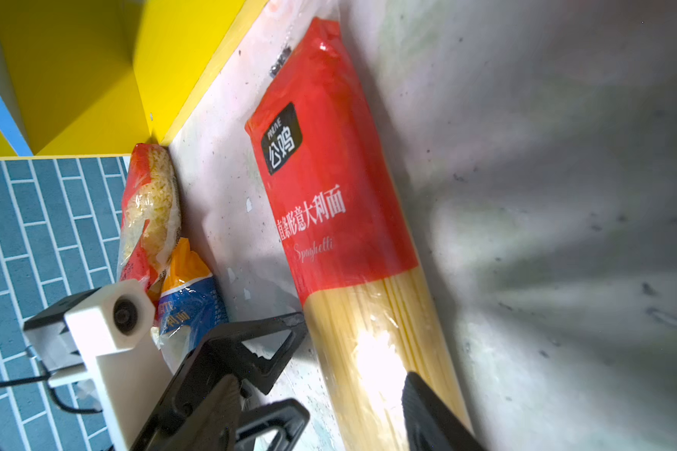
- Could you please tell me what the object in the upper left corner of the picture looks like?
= A yellow box-like object
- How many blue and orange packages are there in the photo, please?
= There is one blue and orange package.
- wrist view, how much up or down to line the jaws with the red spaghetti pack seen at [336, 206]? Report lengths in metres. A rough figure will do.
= 0.05 up
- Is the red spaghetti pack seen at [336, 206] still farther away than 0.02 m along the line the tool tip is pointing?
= Yes.
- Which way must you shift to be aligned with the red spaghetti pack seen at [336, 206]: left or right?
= right
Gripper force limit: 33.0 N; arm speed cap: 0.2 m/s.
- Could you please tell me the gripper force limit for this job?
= The gripper force limit is 33.0 N.
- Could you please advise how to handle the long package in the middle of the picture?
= Please grip it gently and keep it well supported, so that the brittle contents don't snap.
